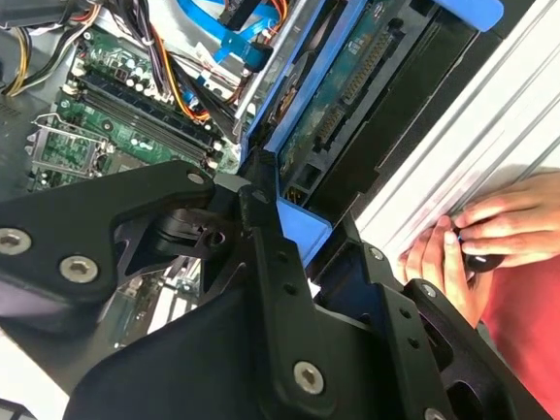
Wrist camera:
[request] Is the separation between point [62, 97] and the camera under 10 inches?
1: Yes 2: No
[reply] 2
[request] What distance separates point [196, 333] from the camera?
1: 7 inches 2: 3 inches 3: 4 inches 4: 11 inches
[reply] 2
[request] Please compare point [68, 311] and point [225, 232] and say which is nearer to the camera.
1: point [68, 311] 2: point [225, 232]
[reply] 1
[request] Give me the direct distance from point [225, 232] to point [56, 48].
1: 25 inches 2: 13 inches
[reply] 2
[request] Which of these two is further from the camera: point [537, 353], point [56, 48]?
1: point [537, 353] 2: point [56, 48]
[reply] 1
